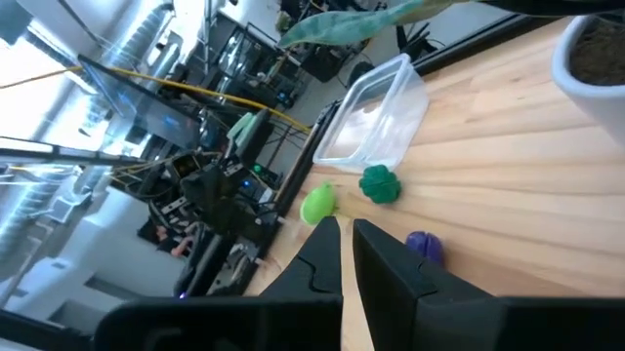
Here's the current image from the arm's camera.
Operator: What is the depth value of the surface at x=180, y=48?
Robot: approximately 4746 mm
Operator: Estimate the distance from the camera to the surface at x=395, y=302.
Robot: approximately 65 mm
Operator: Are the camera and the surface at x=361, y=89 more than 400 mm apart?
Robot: yep
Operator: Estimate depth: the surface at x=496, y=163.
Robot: approximately 287 mm
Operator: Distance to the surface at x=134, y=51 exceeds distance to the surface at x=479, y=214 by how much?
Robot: approximately 3990 mm
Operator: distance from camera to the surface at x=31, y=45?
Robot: approximately 3021 mm
